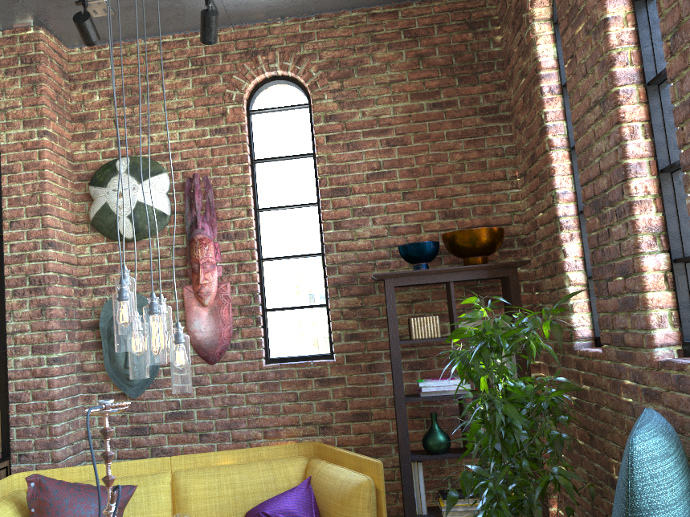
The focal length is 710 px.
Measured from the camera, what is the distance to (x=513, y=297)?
3.80 m

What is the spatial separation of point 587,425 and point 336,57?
2.48m

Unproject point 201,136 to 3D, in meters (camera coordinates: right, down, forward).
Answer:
(-0.88, -0.75, 4.28)

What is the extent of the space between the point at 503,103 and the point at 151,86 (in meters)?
2.14

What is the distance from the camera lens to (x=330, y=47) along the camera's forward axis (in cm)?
430

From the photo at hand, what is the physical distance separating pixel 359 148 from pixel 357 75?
1.51 ft

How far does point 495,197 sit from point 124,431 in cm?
258

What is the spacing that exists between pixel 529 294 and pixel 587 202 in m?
1.18

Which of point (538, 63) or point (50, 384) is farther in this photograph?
point (50, 384)

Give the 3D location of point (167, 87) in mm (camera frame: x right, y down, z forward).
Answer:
(-1109, -1068, 4316)

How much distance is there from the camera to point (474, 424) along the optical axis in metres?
2.89

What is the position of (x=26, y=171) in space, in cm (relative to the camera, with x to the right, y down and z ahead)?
(-185, -51, 393)

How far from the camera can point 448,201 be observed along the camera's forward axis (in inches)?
165

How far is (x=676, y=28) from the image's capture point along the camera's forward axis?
2.10 m

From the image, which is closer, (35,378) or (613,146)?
(613,146)

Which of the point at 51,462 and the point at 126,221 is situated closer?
the point at 51,462

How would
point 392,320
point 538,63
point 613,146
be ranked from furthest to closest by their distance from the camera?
point 392,320, point 538,63, point 613,146

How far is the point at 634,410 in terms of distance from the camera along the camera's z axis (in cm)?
272

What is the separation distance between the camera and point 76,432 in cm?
402

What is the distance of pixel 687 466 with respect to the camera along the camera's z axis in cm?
202

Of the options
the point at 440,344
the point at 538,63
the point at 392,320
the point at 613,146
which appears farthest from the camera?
the point at 440,344

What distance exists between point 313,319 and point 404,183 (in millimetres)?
972

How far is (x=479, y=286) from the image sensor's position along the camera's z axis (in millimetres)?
4150
